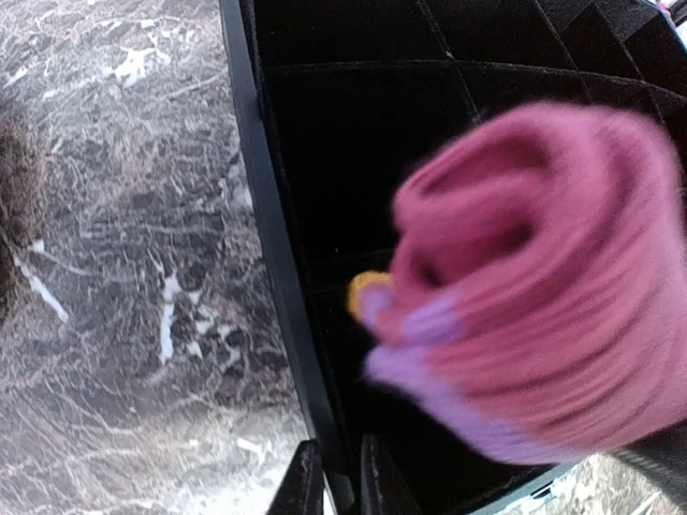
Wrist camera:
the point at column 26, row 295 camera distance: 139 mm.
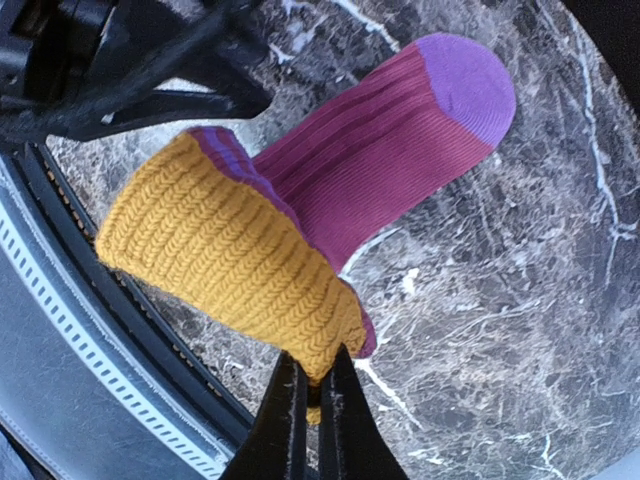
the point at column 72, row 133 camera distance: 102 mm.
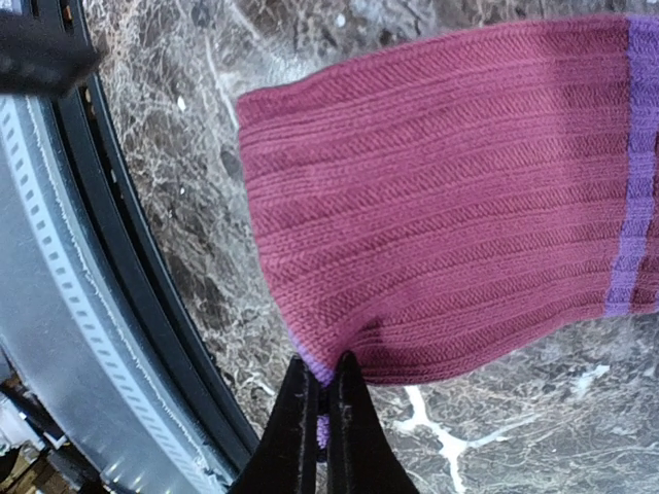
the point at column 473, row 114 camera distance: 69 mm.
